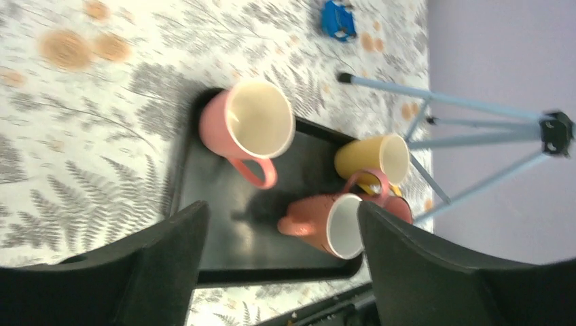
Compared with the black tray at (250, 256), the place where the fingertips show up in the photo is higher.
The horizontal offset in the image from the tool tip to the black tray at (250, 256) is 2.0 inches to the left.
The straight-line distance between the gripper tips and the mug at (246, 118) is 9.1 inches.
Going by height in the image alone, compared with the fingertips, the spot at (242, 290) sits lower.
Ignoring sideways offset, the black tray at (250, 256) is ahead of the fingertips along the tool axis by 3.2 inches.
